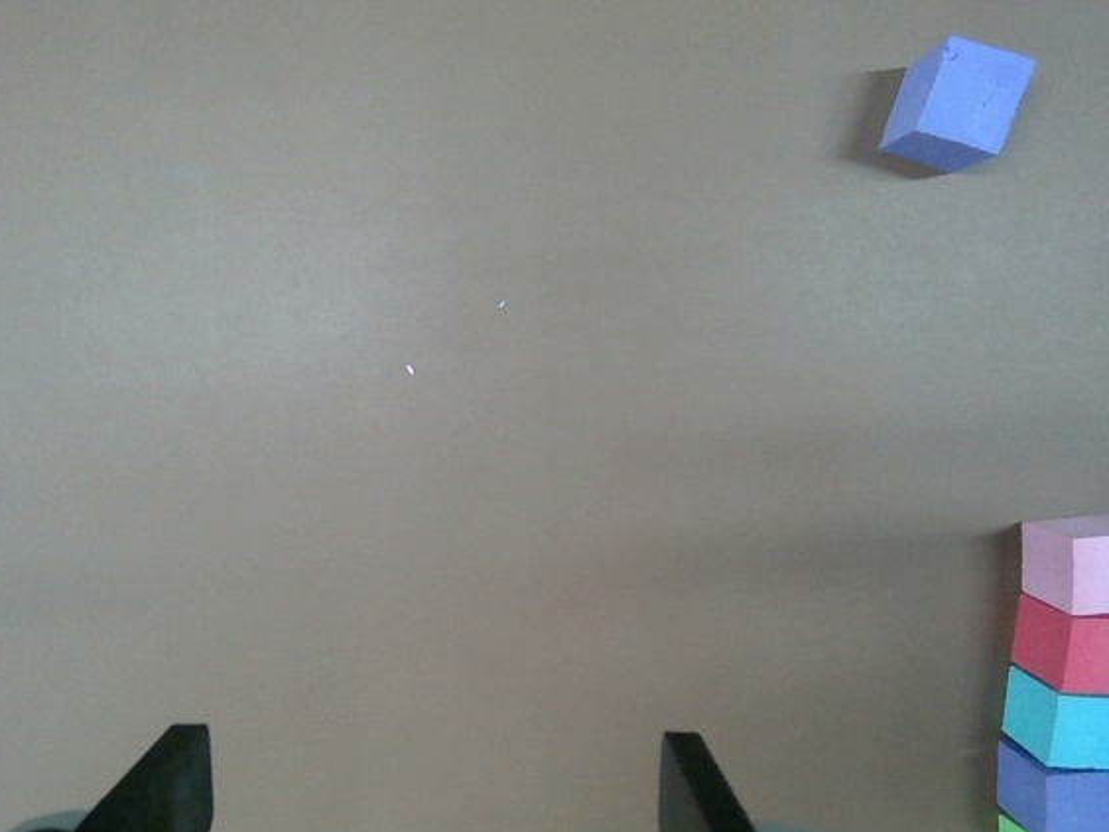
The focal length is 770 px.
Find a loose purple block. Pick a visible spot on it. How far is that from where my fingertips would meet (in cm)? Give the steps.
Where the fingertips would meet: at (436, 770), depth ≈ 16.4 cm
Loose purple block: at (960, 101), depth ≈ 50.8 cm
Forward = object depth - fingertip depth = 50.8 - 16.4 = 34.4 cm
Right of the fingertips ≈ 33.0 cm
Down from the fingertips ≈ -31.7 cm
Distance = sqrt(forward^2 + right^2 + down^2) = sqrt(34.4^2 + 33.0^2 + (-31.7)^2) = 57.2 cm
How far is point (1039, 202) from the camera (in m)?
0.569
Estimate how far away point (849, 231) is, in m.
0.580
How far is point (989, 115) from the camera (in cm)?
50.9
